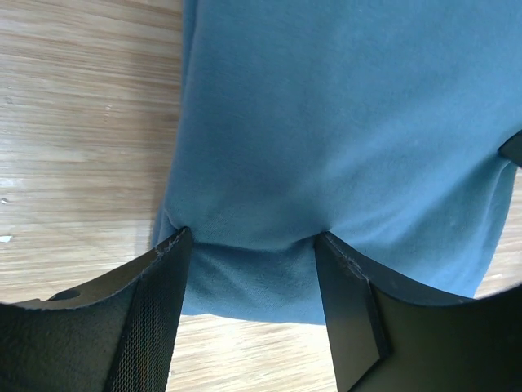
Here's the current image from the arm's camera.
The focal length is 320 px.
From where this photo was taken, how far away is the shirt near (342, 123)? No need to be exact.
5 inches
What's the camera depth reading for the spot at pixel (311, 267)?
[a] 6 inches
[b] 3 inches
[a] 6 inches
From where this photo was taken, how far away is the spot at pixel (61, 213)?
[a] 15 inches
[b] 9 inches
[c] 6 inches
[c] 6 inches
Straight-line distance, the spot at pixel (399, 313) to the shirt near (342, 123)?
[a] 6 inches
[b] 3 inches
[b] 3 inches
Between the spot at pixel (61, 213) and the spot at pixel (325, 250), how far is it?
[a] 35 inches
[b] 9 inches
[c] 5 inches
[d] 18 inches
[c] 5 inches
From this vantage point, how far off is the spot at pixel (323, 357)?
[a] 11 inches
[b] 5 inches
[a] 11 inches
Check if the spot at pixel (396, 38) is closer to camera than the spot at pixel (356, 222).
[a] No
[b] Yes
[b] Yes
